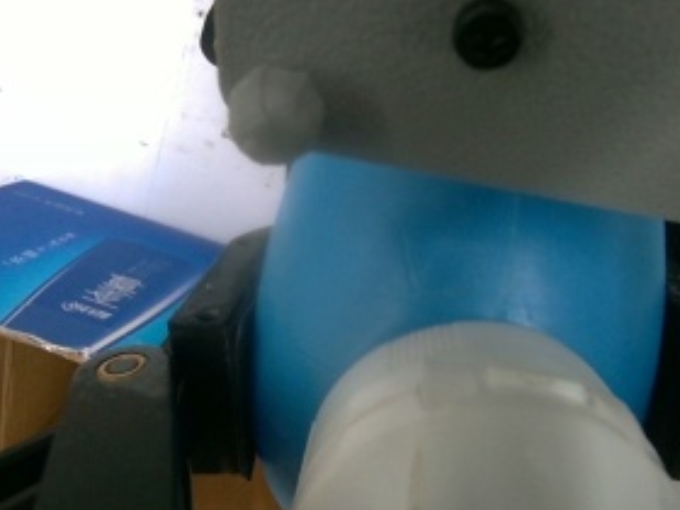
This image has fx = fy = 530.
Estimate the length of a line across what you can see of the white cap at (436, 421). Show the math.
True size ≈ 3.4 cm
Edge pixels: (316, 421), (635, 421)
Size in pixels = 635 − 316 = 319 px
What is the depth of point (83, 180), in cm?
36.5
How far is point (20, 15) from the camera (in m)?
0.335
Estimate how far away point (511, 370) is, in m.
0.056
